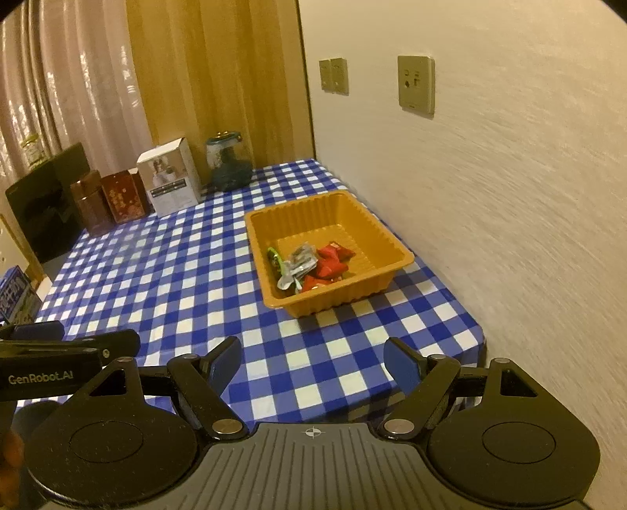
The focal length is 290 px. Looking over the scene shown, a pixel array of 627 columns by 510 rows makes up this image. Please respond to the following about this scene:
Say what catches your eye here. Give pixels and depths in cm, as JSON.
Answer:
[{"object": "orange tray", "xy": [395, 250], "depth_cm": 42.0}]

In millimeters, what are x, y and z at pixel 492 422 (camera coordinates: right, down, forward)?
(43, 36, 53)

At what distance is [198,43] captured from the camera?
0.608 meters

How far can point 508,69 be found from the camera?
0.190m

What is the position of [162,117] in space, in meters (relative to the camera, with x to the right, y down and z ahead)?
(-0.444, -0.456, 0.709)

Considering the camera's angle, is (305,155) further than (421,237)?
Yes

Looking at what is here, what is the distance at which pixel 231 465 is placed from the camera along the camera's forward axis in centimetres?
4.5

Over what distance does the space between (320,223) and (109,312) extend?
1.539 ft

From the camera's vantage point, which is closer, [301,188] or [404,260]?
[404,260]

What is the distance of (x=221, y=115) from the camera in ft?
2.518

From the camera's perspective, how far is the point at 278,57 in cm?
70.6

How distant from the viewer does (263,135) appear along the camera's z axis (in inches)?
33.36

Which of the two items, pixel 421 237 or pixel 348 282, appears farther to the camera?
pixel 421 237

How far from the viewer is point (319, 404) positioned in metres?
0.313

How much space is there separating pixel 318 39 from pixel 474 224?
0.636 m

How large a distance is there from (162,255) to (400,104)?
56.9 cm

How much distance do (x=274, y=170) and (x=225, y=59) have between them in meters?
0.396

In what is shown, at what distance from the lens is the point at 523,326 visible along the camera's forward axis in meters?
0.279
